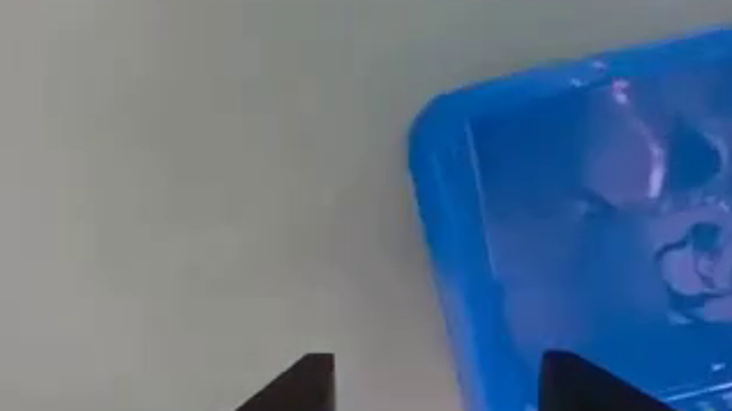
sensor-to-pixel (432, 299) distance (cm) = 18.6
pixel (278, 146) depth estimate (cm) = 17.5
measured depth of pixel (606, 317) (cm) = 18.8
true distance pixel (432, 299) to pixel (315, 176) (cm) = 4.2
